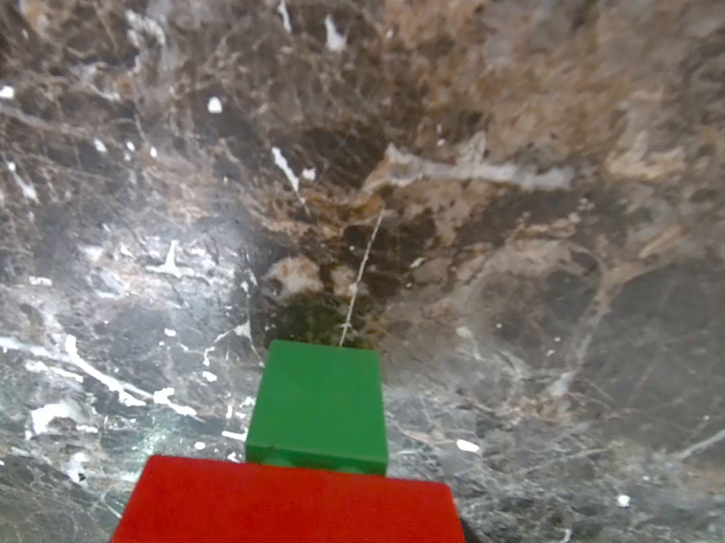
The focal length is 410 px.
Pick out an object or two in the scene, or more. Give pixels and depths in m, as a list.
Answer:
- red oblong lego brick (290, 515): 0.072 m
- green square brick (319, 407): 0.097 m

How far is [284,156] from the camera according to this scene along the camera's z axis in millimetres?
100

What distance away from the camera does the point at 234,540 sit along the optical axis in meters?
0.067

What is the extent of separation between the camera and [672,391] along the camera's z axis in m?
0.132

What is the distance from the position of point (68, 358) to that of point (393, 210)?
4.43 inches

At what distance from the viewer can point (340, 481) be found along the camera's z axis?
0.264ft

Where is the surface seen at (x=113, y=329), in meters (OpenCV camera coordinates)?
(-0.078, 0.017, 0.117)

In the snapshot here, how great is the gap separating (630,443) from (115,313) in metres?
0.163

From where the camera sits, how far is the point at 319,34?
0.298ft

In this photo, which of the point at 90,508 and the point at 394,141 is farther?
the point at 90,508

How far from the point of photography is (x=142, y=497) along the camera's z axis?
7.1cm

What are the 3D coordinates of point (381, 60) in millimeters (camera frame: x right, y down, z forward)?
(3, -42, 94)

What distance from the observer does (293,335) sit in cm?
12.0

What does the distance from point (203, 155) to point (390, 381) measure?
0.264 feet

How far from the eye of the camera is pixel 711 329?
12.3 cm

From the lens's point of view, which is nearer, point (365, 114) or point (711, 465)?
point (365, 114)

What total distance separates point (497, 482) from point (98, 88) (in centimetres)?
16.2

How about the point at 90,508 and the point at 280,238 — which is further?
the point at 90,508
